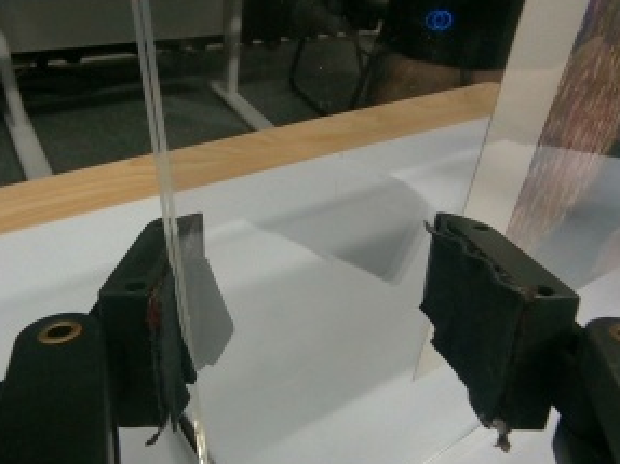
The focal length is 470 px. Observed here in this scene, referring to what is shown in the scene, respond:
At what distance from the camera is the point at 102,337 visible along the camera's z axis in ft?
0.220

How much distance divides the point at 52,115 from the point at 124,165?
4.899 ft

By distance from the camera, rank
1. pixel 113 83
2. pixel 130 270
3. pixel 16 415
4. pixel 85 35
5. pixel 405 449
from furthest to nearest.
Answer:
1. pixel 113 83
2. pixel 85 35
3. pixel 405 449
4. pixel 130 270
5. pixel 16 415

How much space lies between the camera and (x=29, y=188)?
1.006 ft

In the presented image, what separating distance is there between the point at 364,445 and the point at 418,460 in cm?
2.3

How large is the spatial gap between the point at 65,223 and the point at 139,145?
4.450ft

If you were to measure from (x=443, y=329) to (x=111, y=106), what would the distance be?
183.7 centimetres

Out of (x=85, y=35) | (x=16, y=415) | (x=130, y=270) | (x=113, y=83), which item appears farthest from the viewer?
(x=113, y=83)

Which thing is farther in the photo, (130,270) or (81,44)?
(81,44)

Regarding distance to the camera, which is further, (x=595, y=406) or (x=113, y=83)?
(x=113, y=83)

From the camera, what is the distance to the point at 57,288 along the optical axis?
0.744 feet

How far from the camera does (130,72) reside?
1901mm

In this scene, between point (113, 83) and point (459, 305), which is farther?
point (113, 83)

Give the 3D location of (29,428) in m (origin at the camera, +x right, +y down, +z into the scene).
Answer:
(-0.032, 0.023, 0.051)

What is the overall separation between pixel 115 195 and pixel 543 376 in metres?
0.299

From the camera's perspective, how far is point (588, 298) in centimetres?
28.6

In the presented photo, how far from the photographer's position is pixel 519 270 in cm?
8.2

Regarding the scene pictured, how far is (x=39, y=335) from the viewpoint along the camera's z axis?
65 millimetres

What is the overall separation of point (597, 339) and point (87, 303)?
216 millimetres

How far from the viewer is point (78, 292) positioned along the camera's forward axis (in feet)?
0.746

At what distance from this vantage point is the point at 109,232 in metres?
0.265

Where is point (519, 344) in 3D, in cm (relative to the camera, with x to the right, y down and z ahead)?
(3.3, 1.8, 7.6)

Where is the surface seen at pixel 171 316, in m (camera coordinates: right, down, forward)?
(-0.025, 0.015, 0.081)
